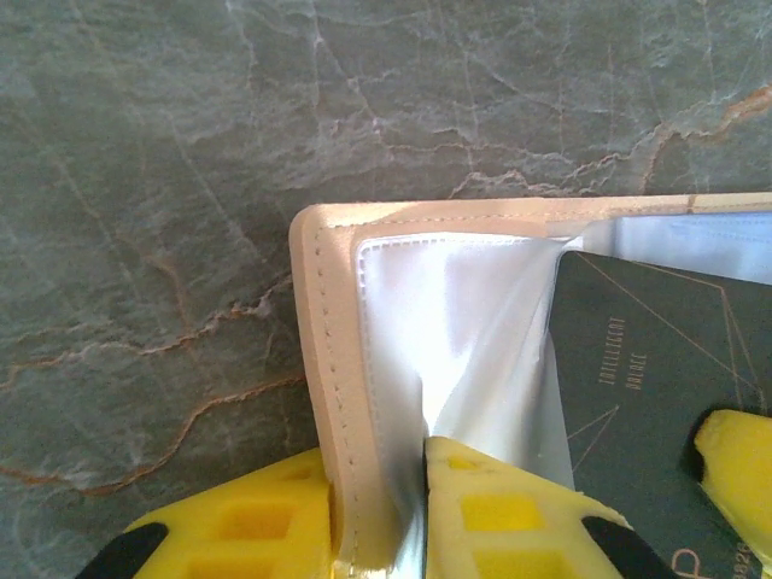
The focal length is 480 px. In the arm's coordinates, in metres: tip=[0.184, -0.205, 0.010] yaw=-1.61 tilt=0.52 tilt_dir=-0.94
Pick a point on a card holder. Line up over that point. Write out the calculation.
Card holder: pixel (327, 363)
Where the gripper would land: (386, 466)
Offset right in the picture ≈ -0.013 m
Offset up in the picture ≈ 0.025 m
Picture right, in the arm's axes = (cos(yaw), sin(yaw)) = (cos(-1.61), sin(-1.61)) = (-0.039, -0.999)
Picture up, in the arm's axes = (-sin(yaw), cos(yaw)) = (0.999, -0.039)
Move = offset right × picture right + offset up × picture up = -0.013 × (-0.039, -0.999) + 0.025 × (0.999, -0.039) = (0.025, 0.012) m
New position = tip + move = (0.184, -0.205) + (0.025, 0.012) = (0.209, -0.193) m
Length of the move = √(0.025² + 0.012²) = 0.028 m
Lined up already (within 0.02 m)? 0.028 ≥ 0.02, so no
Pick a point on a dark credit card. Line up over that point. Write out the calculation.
Dark credit card: pixel (639, 375)
Where the gripper would land: (386, 466)
Offset right in the picture ≈ 0.056 m
Offset up in the picture ≈ 0.013 m
Picture right, in the arm's axes = (cos(yaw), sin(yaw)) = (cos(-1.61), sin(-1.61)) = (-0.039, -0.999)
Picture up, in the arm's axes = (-sin(yaw), cos(yaw)) = (0.999, -0.039)
Move = offset right × picture right + offset up × picture up = 0.056 × (-0.039, -0.999) + 0.013 × (0.999, -0.039) = (0.011, -0.056) m
New position = tip + move = (0.184, -0.205) + (0.011, -0.056) = (0.195, -0.261) m
Length of the move = √(0.011² + (-0.056)²) = 0.057 m
Lined up already (within 0.02 m)? 0.057 ≥ 0.02, so no
